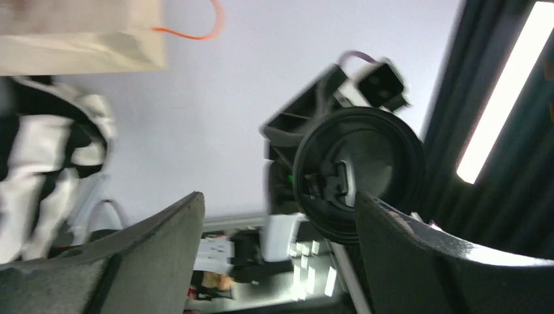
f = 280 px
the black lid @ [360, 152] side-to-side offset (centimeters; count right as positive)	6
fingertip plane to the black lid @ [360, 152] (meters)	0.04
